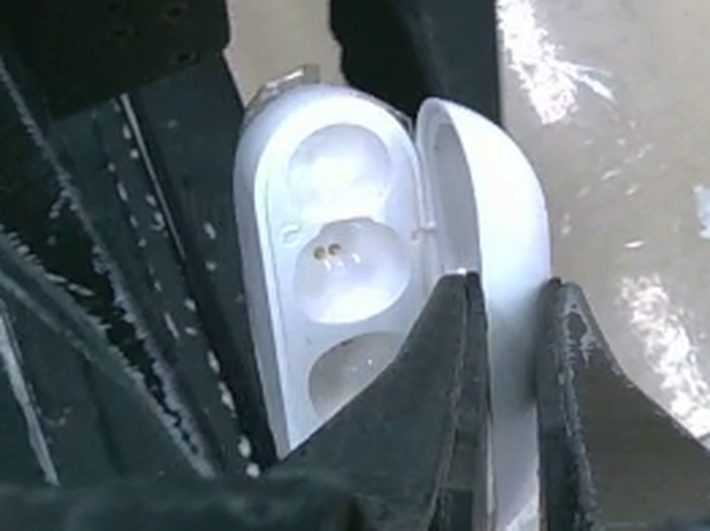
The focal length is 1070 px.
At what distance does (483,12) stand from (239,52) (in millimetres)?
248

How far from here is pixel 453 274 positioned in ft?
0.475

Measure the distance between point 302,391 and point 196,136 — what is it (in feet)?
0.817

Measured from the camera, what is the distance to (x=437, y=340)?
0.117 metres

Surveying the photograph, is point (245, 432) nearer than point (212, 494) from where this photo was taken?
No

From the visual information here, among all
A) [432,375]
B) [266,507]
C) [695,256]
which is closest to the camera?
[266,507]

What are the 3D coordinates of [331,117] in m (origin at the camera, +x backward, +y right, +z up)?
(-0.150, -0.003, 0.021)

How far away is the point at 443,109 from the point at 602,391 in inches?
2.25

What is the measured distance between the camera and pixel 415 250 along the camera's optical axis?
0.507 feet

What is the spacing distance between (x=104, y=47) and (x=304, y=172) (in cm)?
5.6

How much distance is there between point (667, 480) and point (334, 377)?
8.2 centimetres

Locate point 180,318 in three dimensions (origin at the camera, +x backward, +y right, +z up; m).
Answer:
(-0.382, -0.058, -0.017)

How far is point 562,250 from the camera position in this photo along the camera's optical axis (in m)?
0.372

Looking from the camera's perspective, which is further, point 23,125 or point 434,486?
point 23,125

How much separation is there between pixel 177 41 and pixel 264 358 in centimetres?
6.5

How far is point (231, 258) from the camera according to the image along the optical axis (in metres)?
0.384

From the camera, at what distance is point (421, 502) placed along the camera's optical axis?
0.244ft

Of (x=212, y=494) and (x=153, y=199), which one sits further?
(x=153, y=199)

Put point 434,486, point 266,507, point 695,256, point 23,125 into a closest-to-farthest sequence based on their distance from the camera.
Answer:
point 266,507 < point 434,486 < point 23,125 < point 695,256

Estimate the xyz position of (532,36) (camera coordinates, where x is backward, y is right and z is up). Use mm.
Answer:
(-384, 65, 84)

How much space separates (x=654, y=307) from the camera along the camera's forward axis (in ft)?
1.199

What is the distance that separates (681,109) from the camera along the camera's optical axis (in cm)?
37.3

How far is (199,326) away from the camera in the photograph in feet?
1.249
